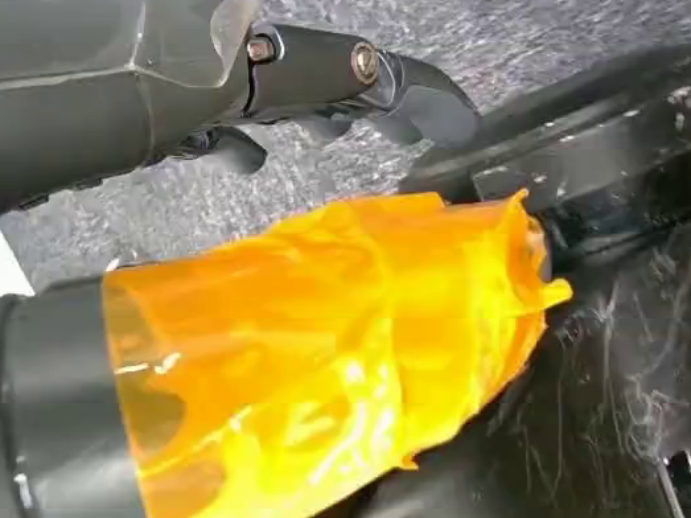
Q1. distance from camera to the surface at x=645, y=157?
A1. 6.1 in

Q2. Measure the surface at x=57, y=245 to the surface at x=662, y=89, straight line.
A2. 45.8 in

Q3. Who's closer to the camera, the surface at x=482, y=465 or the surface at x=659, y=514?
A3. the surface at x=482, y=465

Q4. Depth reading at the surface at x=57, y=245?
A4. 43.8 in

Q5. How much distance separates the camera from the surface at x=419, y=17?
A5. 27.4 in

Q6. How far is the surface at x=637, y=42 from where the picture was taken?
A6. 24.1 in

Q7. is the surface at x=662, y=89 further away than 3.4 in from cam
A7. yes

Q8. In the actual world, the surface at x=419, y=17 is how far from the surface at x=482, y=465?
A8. 26.5 in

